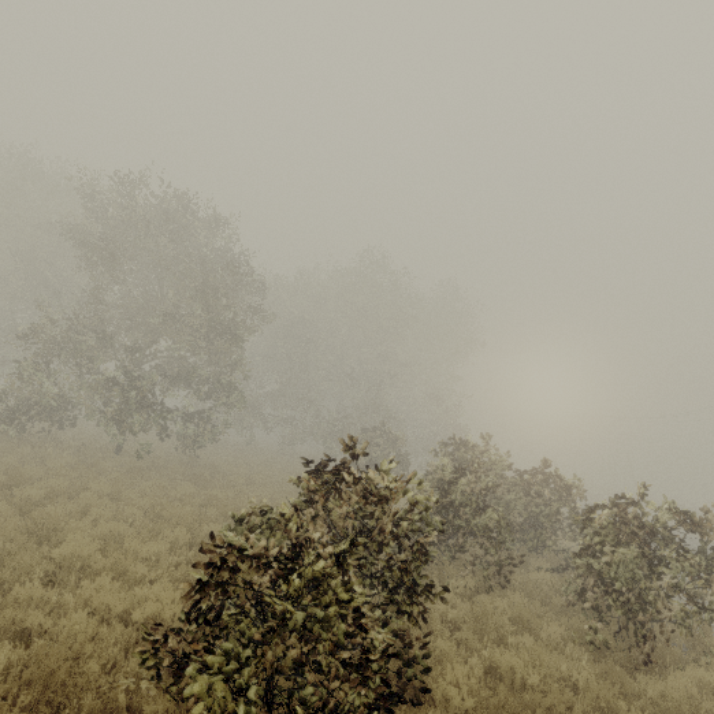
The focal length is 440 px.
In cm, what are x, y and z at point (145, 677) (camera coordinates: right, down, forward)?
(-169, 257, 360)

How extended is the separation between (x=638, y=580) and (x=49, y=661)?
8708mm

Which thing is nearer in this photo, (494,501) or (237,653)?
(237,653)

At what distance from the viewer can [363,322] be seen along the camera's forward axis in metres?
34.3

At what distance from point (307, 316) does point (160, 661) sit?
96.2 ft

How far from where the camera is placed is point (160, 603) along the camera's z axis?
226 inches

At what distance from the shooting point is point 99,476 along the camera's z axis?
44.8 feet

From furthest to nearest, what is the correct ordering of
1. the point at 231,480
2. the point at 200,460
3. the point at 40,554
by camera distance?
the point at 200,460, the point at 231,480, the point at 40,554

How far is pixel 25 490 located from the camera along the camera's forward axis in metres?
10.2

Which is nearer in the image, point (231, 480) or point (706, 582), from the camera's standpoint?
point (706, 582)

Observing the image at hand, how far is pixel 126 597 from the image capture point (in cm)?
620

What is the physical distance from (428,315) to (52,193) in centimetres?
2842

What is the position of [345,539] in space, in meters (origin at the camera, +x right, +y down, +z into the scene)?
(-0.13, 2.19, 5.32)

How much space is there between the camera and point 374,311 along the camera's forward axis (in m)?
32.4

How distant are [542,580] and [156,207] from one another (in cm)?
2079

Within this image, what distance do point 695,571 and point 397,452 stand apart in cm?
1558

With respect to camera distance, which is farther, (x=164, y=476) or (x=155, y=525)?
(x=164, y=476)

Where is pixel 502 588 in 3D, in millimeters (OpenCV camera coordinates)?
(3211, 5081, 9674)

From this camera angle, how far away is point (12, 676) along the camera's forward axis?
4.51 metres

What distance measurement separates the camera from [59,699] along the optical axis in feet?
13.9

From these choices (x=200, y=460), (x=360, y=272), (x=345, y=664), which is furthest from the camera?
(x=360, y=272)

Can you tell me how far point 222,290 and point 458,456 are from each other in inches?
446
